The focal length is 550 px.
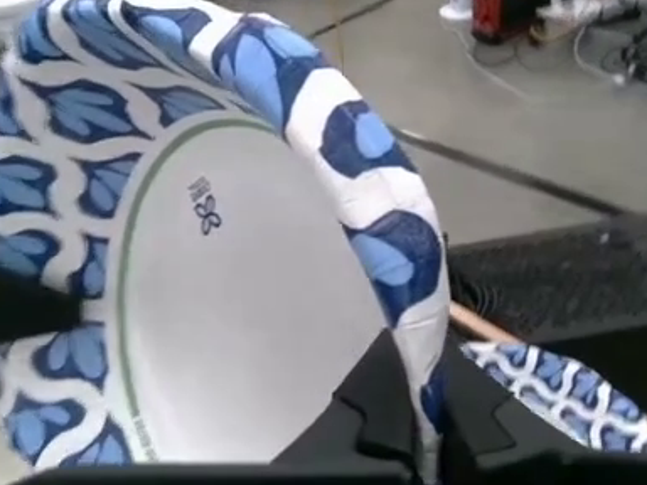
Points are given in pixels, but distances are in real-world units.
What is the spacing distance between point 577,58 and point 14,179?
300.5cm

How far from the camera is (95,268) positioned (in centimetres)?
20.2

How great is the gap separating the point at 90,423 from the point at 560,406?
12.29 inches

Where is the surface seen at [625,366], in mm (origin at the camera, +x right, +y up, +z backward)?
(473, -194, -820)

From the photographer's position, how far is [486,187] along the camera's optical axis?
1982mm

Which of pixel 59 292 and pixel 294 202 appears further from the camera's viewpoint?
pixel 59 292

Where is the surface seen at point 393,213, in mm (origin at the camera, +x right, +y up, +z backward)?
(11, 4, -84)

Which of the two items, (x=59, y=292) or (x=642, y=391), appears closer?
(x=59, y=292)

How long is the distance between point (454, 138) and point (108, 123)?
7.301 ft

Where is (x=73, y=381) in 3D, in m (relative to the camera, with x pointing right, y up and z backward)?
(-0.090, -0.050, -0.198)

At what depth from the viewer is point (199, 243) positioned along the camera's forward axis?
0.179 metres

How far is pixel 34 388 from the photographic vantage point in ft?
0.642

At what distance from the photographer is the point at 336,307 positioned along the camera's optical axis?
0.464 ft

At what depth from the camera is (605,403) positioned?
0.349m

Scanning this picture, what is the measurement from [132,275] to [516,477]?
0.173m

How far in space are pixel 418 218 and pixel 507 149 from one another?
223.3 centimetres

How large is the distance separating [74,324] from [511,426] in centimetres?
17.9

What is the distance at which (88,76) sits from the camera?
0.164m

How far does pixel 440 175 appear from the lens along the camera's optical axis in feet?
6.822

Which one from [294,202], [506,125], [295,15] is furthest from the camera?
[295,15]

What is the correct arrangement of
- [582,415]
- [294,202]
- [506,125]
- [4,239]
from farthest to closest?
1. [506,125]
2. [582,415]
3. [4,239]
4. [294,202]

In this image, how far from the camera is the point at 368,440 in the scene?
0.062 m

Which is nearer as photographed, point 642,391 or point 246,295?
point 246,295
